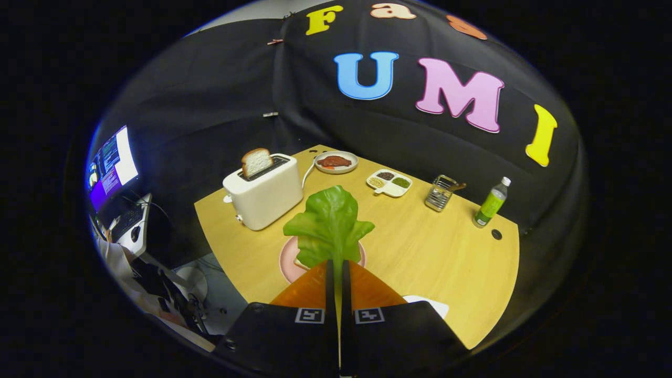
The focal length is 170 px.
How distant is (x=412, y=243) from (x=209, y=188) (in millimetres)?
1098

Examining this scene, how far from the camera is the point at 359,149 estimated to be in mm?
853

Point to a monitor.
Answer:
(113, 163)

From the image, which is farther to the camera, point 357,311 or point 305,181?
point 305,181

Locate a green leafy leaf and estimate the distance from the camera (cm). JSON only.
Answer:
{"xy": [331, 222], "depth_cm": 16.5}

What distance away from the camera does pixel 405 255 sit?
1.269 feet

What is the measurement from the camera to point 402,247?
408 mm

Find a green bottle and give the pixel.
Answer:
(492, 202)

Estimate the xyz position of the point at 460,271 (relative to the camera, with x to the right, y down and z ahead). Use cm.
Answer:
(30.7, 22.1, 32.1)

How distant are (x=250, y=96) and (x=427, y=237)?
48.28 inches

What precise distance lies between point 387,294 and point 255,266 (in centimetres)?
37.3

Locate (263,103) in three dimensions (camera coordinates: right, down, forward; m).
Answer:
(-0.503, -0.698, 0.890)

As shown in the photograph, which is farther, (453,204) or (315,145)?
(315,145)

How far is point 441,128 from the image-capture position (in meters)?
0.546

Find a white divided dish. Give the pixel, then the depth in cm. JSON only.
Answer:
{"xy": [389, 182], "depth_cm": 63.0}

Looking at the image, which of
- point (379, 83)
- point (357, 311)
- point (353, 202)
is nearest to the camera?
point (357, 311)

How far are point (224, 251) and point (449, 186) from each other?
72.3cm

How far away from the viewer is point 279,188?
17.37 inches

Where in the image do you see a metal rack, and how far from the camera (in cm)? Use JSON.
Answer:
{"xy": [441, 193], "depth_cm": 51.0}

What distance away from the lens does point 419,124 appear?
0.592 meters

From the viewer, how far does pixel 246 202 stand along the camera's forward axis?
1.219 feet

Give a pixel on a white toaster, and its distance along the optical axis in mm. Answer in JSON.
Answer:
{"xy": [263, 197], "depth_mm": 406}

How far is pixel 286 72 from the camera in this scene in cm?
80.6
